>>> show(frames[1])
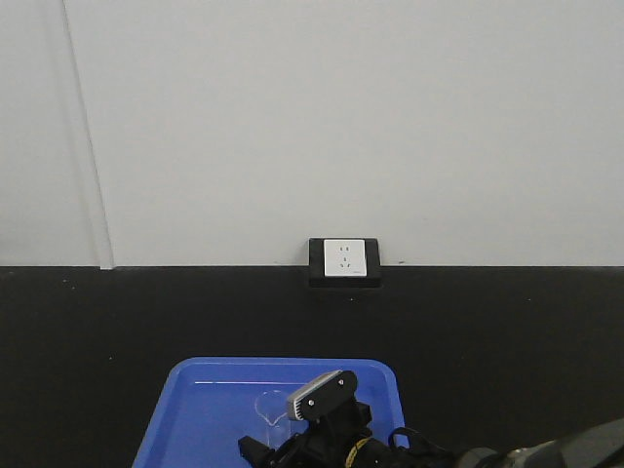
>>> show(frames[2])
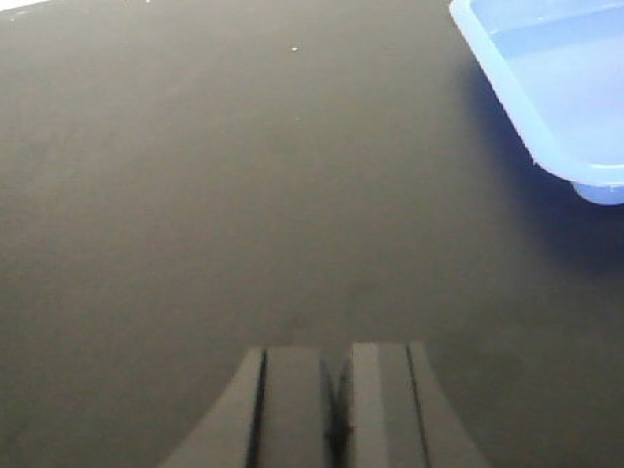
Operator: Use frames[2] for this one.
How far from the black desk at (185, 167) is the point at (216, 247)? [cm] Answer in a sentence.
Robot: The Euclidean distance from the point at (216, 247) to the black desk at (185, 167) measures 9.4 centimetres.
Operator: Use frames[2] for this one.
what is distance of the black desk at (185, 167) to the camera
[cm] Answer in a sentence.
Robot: Relative to the camera, the black desk at (185, 167) sits at a depth of 42.8 centimetres.
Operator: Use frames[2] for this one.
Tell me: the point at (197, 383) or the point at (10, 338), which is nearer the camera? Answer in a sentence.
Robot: Checking the point at (197, 383) against the point at (10, 338), the one with less depth is the point at (197, 383).
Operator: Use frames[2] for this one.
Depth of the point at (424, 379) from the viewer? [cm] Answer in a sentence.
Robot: The picture puts the point at (424, 379) at a depth of 9.9 centimetres.
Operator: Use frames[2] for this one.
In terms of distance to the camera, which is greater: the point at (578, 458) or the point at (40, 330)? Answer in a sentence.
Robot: From the camera's viewpoint, the farther of the point at (578, 458) and the point at (40, 330) is the point at (40, 330).
